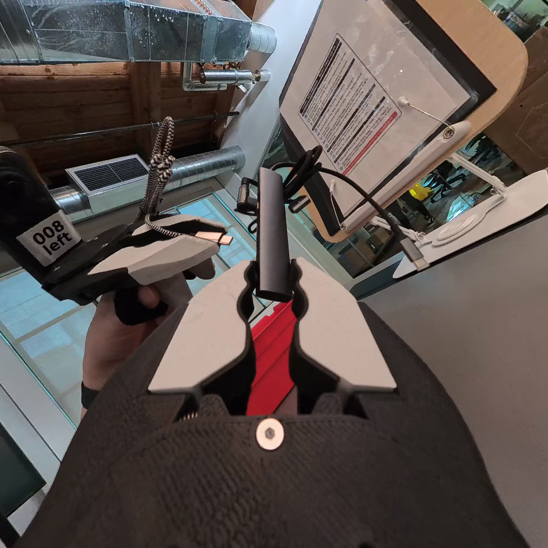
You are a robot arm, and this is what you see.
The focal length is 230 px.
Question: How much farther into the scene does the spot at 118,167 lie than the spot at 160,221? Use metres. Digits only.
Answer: 2.15

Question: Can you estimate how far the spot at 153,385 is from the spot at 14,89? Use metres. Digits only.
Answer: 3.10

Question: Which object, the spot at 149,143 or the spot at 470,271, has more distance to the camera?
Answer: spot at 149,143

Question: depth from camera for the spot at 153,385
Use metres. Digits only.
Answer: 0.06

